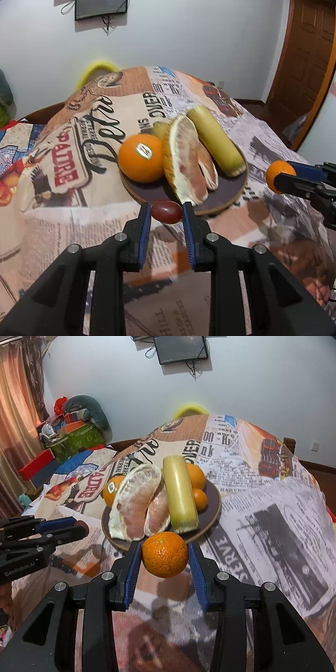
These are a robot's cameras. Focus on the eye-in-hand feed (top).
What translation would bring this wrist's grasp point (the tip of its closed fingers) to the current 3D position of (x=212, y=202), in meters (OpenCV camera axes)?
(0.055, 0.008, 0.058)

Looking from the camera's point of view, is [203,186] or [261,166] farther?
[261,166]

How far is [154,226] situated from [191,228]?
94 mm

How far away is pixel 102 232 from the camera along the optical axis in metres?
0.159

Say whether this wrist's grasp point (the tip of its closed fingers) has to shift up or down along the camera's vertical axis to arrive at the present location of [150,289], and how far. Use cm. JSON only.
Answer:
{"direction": "down", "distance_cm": 8.5}

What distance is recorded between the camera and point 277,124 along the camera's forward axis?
5.447 feet

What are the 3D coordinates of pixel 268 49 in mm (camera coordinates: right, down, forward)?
(1287, -1515, 1288)

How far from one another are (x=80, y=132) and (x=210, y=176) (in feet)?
0.816

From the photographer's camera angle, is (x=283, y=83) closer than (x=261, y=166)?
No

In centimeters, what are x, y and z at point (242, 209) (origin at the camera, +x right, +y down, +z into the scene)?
(10.0, 5.6, 19.1)

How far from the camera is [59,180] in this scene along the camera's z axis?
191 millimetres

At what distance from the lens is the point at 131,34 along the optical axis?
0.920m

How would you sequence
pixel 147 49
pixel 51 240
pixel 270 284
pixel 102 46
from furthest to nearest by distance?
pixel 147 49
pixel 102 46
pixel 51 240
pixel 270 284

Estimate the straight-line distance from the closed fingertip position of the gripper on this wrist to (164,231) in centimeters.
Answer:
5.5

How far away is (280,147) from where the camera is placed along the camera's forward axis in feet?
1.046

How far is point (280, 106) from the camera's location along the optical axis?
1.622m

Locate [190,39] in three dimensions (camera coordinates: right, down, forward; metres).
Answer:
(0.202, -1.165, 1.087)

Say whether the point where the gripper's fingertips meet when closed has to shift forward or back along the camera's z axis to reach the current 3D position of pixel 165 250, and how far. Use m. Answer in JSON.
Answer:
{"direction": "forward", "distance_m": 0.024}

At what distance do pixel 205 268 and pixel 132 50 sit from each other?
144.2 centimetres

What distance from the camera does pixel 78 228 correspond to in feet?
0.511

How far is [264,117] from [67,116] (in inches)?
82.38

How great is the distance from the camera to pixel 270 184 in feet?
0.457

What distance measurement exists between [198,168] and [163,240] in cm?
9.7

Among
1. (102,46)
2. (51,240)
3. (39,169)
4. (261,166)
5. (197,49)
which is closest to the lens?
(51,240)

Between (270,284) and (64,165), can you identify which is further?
(64,165)

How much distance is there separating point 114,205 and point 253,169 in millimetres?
222

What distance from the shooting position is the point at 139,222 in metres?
0.095
